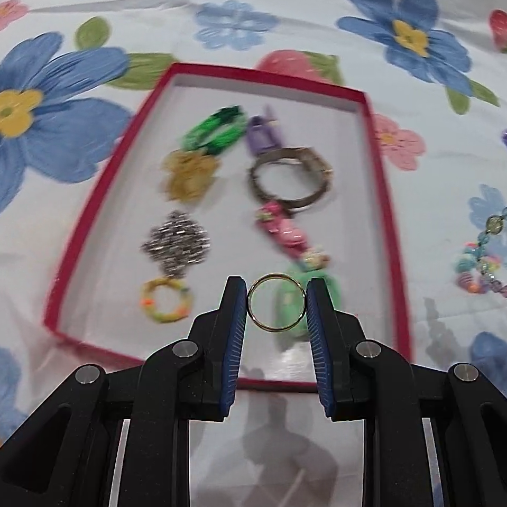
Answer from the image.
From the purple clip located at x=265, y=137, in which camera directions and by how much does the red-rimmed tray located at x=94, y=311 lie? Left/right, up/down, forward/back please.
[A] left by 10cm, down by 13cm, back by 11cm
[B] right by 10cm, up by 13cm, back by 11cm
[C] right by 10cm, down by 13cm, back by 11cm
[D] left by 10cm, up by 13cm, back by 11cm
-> [A]
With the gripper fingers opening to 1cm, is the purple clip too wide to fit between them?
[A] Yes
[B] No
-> [A]
